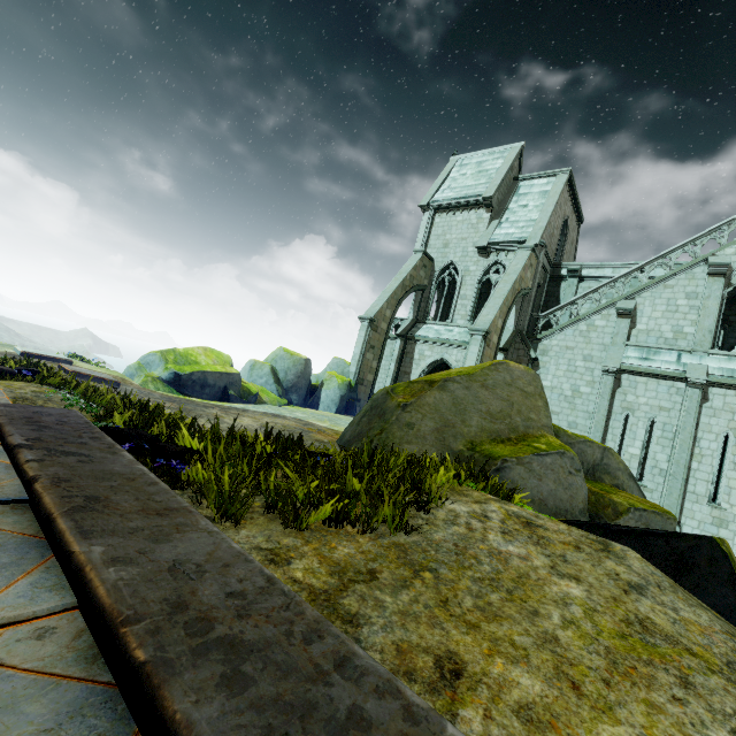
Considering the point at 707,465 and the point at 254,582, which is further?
the point at 707,465

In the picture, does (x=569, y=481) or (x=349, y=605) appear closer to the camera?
(x=349, y=605)

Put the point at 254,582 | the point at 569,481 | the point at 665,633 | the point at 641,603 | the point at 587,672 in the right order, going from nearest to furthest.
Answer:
the point at 254,582 < the point at 587,672 < the point at 665,633 < the point at 641,603 < the point at 569,481

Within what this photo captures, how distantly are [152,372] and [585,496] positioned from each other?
1238 cm

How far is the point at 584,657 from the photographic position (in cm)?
203

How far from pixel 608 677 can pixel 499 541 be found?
4.05 ft

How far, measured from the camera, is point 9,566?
1.60 m

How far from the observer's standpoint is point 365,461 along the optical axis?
13.1ft

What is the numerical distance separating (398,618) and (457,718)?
1.90 feet

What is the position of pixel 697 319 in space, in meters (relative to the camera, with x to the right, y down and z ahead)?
(15.09, -2.24, 16.86)

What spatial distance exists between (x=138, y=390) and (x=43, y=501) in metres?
8.51

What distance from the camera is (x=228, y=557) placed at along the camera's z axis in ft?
6.23

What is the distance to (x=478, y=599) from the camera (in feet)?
7.80

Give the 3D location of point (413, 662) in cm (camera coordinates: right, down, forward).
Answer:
(22, 145, 181)

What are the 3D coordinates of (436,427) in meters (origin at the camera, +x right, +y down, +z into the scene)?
(1.51, 1.31, 8.14)

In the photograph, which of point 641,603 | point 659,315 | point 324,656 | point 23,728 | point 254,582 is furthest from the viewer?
point 659,315

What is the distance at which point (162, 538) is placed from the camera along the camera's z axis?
1909 millimetres

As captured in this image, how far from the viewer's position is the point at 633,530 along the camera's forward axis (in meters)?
5.16

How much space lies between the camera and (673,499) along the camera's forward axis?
15234 millimetres

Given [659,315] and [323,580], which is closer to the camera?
[323,580]

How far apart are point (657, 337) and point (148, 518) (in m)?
22.2

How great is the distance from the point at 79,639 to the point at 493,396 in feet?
28.8

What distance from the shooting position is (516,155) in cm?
2520
